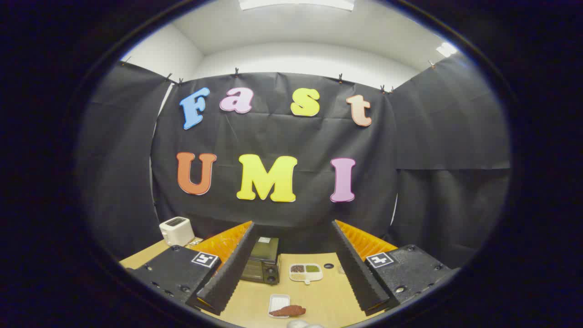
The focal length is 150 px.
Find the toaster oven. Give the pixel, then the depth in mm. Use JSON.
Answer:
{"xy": [261, 261], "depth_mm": 410}

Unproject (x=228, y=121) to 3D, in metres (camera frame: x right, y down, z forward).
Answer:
(-0.443, -0.342, 0.851)

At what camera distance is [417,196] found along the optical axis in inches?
24.83

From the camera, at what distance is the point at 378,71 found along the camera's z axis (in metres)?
0.944

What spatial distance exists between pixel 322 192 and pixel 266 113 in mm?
669

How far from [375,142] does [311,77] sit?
73.1cm

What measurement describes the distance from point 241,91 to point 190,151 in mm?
600

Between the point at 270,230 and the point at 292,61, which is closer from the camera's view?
the point at 270,230

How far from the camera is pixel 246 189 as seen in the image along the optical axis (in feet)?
2.739

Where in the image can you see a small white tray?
[278, 302]

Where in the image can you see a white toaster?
(176, 230)

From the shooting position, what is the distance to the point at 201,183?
2.601 ft

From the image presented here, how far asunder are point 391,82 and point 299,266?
5.886 ft

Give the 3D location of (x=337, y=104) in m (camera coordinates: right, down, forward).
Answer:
(0.291, -0.504, 0.914)

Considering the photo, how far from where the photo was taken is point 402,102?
2.483ft

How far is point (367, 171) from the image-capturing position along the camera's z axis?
0.860 metres

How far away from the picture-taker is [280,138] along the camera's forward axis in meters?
0.881

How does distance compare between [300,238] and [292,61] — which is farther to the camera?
[292,61]

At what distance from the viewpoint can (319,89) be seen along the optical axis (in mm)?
922

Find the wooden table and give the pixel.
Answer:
(328, 295)
